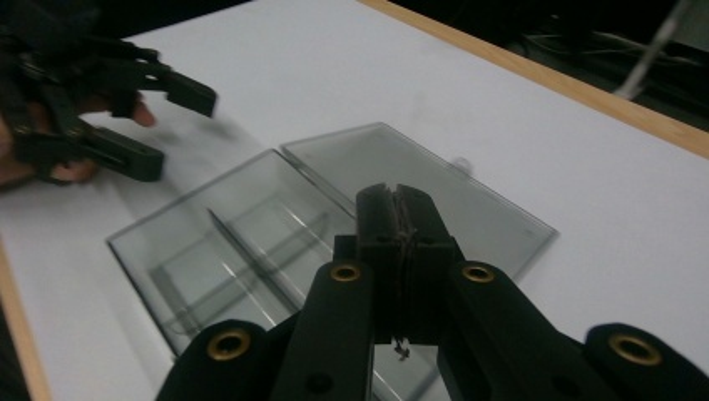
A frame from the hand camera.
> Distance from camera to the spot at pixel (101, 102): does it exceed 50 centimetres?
No.
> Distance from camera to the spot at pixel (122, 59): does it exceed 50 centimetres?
No.
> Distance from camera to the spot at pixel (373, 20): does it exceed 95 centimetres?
No.
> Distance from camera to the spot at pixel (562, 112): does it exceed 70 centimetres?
No.
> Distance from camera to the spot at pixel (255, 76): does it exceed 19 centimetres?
Yes.
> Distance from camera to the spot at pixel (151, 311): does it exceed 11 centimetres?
Yes.
